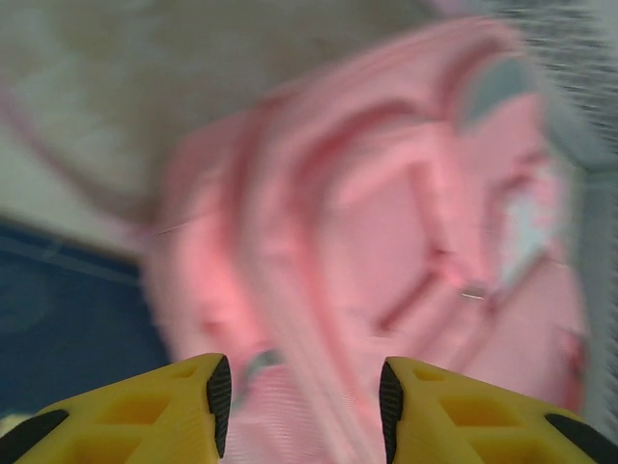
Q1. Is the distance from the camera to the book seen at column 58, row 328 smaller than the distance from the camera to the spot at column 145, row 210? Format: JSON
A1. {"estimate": true}

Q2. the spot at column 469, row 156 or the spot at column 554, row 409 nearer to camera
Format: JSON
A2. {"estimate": "spot at column 554, row 409"}

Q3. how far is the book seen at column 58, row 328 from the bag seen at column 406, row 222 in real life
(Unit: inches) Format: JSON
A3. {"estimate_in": 7.7}

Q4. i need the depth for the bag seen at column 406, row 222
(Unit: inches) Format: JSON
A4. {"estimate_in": 8.4}

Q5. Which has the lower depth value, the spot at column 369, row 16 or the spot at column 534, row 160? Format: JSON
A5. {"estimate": "spot at column 534, row 160"}

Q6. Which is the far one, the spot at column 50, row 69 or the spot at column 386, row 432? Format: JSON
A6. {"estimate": "spot at column 50, row 69"}

